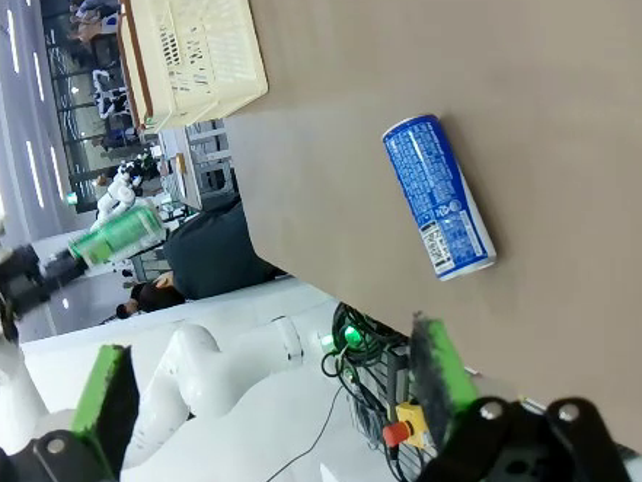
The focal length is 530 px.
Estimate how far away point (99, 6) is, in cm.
508.5
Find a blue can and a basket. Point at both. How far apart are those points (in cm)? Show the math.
Blue can: pixel (444, 210), depth: about 39.9 cm
Basket: pixel (188, 42), depth: about 81.3 cm
Offset across the image: about 37.7 cm
Depth offset = 81.3 - 39.9 = 41.4 cm
Total distance = sqrt(offset across the image^2 + depth offset^2) = sqrt(37.7^2 + 41.4^2) = 56.0 cm
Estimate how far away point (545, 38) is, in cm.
30.7
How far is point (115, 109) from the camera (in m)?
5.325
